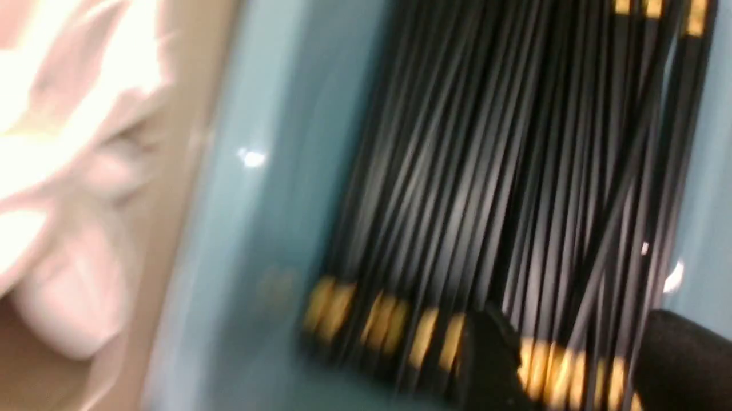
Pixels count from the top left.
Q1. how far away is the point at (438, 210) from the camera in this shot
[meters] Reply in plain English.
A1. The camera sees the point at (438, 210) at a depth of 0.211m.

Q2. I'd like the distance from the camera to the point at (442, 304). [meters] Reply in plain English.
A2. From the viewpoint of this photo, the point at (442, 304) is 0.208m away.

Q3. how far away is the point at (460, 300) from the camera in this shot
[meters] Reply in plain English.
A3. Looking through the camera, the point at (460, 300) is about 0.208m away.

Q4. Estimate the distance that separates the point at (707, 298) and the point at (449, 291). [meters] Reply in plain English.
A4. In the real scene, the point at (707, 298) and the point at (449, 291) are separated by 0.122m, point to point.

